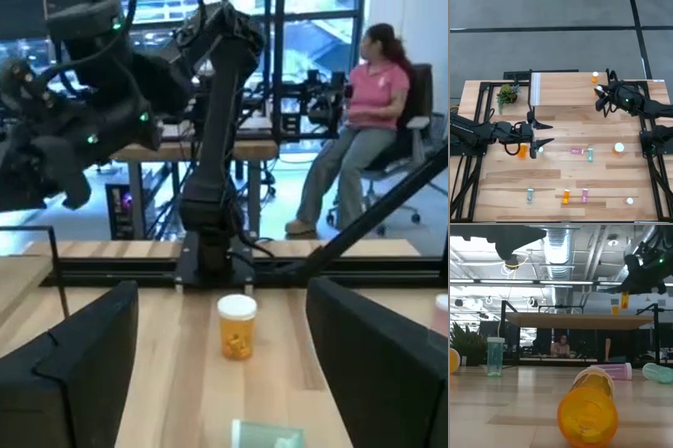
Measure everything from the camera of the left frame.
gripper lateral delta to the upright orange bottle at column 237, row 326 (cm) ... right: 4.9
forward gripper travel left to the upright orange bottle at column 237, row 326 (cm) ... 30.0
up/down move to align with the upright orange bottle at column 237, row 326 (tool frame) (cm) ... down: 20.9
